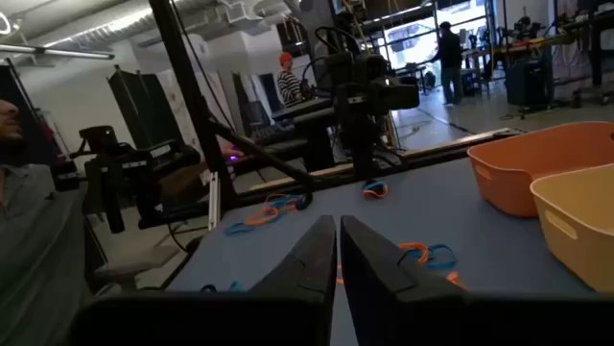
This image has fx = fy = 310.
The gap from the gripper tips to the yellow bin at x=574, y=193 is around 38.3 cm.
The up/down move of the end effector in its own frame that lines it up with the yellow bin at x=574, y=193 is 9.0 cm down.
